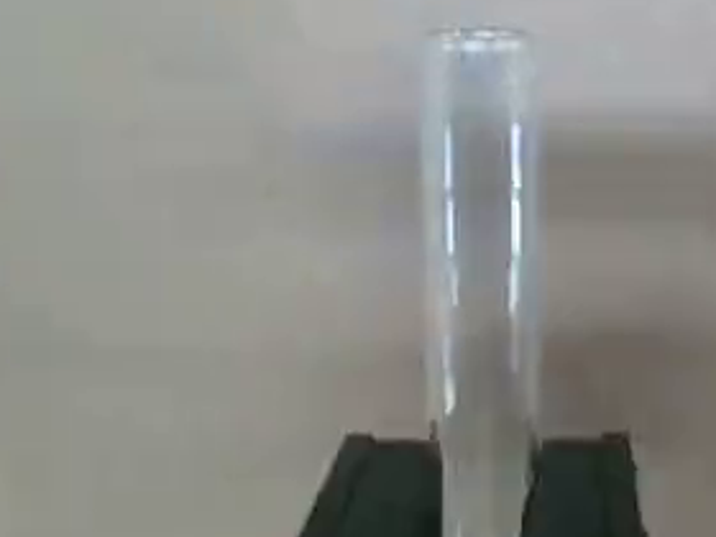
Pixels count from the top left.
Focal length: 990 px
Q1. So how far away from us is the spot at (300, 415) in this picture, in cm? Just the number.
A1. 35.2

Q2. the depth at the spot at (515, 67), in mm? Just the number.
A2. 307

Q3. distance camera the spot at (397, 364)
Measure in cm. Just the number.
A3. 34.0

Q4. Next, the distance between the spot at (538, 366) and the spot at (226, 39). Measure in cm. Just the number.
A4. 14.8

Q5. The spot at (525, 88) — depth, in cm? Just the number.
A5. 30.8

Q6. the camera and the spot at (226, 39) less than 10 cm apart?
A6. no

